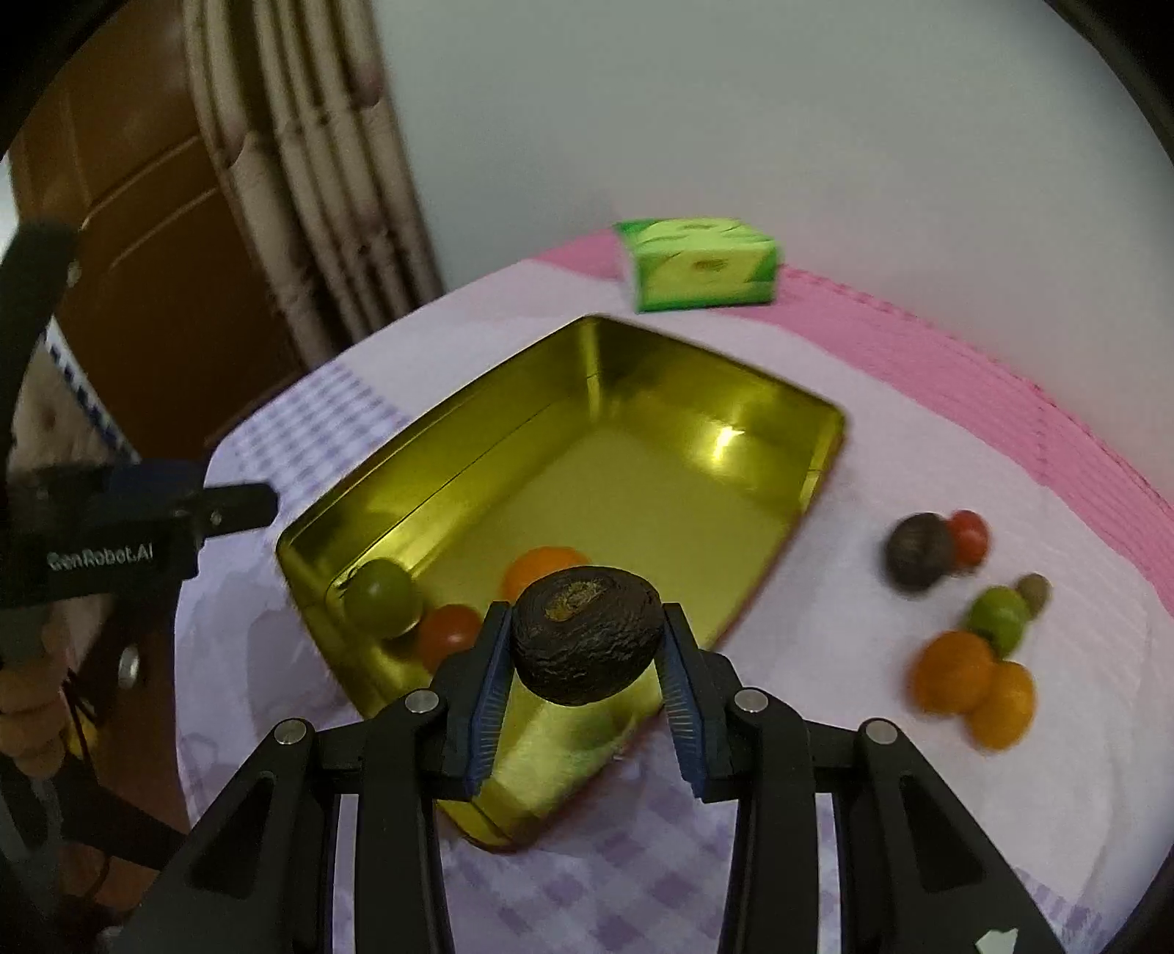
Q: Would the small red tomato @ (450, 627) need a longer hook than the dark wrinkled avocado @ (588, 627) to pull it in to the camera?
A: yes
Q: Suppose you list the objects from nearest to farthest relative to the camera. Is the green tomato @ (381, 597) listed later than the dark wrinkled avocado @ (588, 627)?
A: yes
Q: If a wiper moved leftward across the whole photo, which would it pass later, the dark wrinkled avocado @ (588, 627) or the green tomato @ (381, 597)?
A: the green tomato
